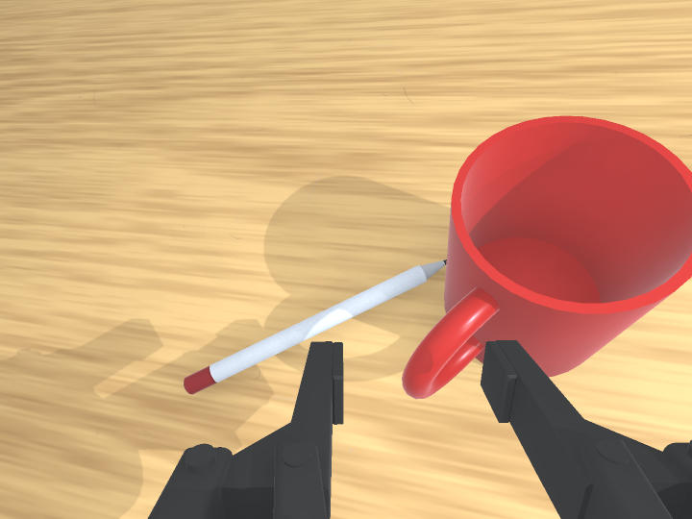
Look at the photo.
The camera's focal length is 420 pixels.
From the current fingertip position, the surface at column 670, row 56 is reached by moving 6.9 inches to the right, 3.3 inches up and 7.2 inches forward.
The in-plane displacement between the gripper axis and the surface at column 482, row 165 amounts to 1.3 inches to the right and 1.5 inches up.
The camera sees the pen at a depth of 7.9 inches.
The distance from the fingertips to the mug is 5.1 inches.
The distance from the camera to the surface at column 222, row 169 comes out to 10.6 inches.
